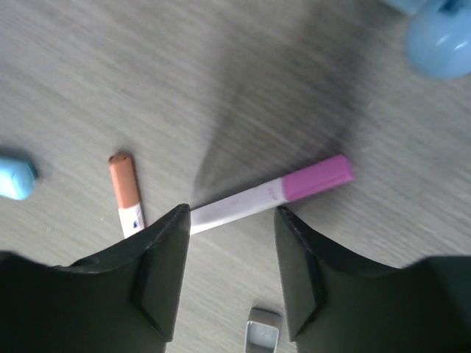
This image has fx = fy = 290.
Q: Sighting down the gripper, is the purple-capped pen at pixel (x=265, y=194) within 0.78 cm of that line?
A: nope
Q: Can you confirm the grey eraser at pixel (x=263, y=332) lies to the right of the end effector?
A: yep
Q: quick check: the red-capped pen at pixel (x=126, y=191) left or right of the tool tip
A: left
Q: Checking: how far is the grey eraser at pixel (x=263, y=332) from my camera right now? Use centimetres. No need to be exact. Just the number.
A: 21
